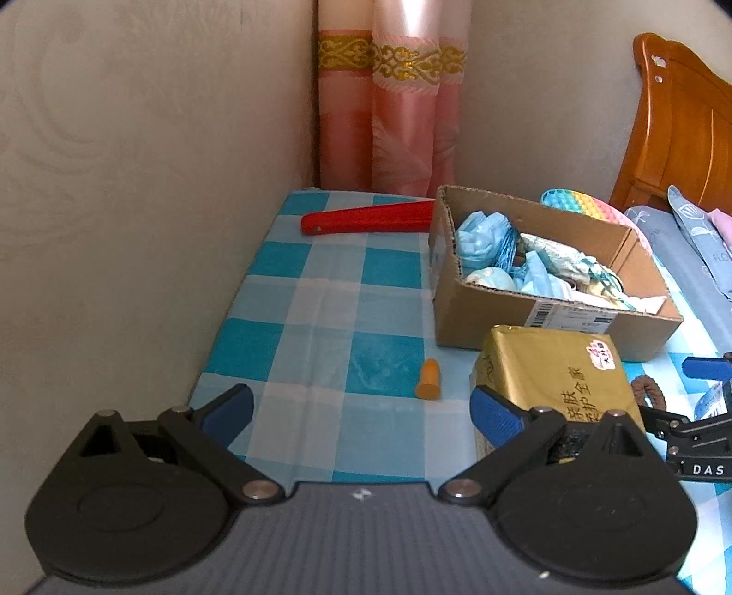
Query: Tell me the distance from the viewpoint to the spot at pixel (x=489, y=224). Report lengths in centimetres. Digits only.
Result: 29.6
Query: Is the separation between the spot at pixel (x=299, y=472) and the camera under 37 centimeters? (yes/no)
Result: yes
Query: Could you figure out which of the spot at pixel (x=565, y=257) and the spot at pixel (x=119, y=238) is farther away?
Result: spot at pixel (x=565, y=257)
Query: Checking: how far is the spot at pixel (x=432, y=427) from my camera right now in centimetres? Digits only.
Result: 21.1
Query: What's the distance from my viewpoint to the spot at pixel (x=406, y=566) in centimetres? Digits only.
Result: 4.0
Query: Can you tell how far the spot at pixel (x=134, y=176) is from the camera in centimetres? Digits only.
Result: 13.9
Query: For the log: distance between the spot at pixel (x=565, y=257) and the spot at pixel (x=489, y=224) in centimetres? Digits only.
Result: 7.7
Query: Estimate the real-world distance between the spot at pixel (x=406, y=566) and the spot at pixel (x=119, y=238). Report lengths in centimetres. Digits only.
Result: 17.4
